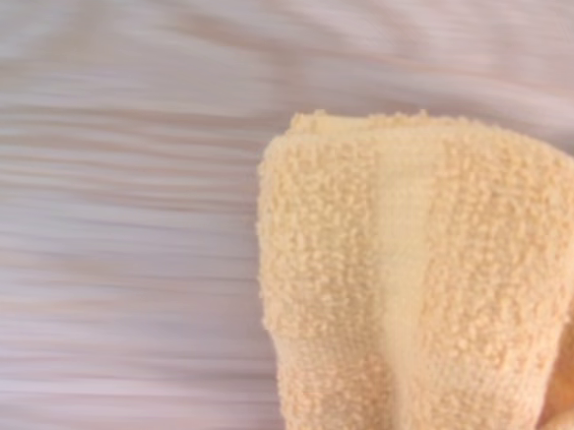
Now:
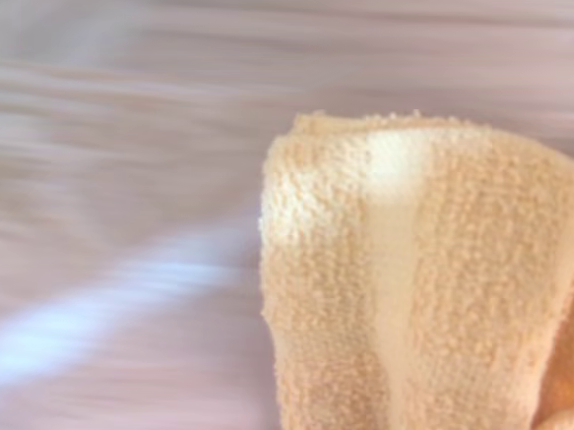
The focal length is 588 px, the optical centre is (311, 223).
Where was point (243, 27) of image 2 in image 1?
out of view
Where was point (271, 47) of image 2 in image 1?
out of view
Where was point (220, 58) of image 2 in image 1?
out of view
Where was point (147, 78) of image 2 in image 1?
out of view
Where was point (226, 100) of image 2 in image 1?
out of view
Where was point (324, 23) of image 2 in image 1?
out of view
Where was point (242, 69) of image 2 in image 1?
out of view
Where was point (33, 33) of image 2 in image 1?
out of view
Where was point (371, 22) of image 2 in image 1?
out of view
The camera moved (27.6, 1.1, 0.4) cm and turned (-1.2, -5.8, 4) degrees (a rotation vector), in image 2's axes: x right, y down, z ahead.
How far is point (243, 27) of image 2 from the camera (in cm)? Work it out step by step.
In image 1: out of view, so can't triangulate
Depth ≈ 17.4 cm
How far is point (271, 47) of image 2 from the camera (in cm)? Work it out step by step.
In image 1: out of view, so can't triangulate
Depth ≈ 17.4 cm
